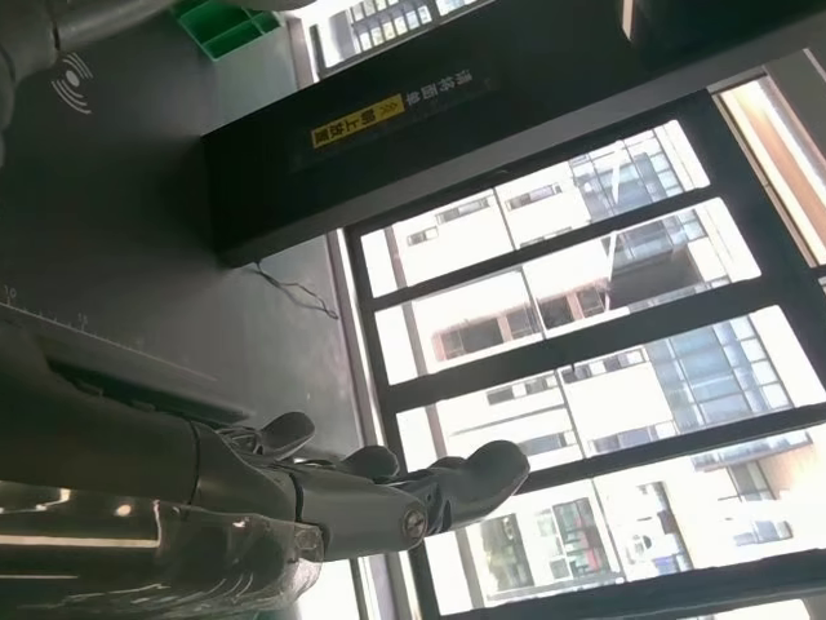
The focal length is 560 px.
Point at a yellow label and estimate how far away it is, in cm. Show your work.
Position in the image: (386, 109)
Opposite edges: (312, 141), (402, 102)
Size in pixels = √((402 − 312)² + (141 − 102)²) = 98 px
True size ≈ 9.2 cm
Distance from the camera = focal length × true size / size in pixels = 560 × 9.2 / 98 = 52.6 cm
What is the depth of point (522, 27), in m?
0.48
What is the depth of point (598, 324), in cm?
303.2
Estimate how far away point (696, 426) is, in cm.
267.4
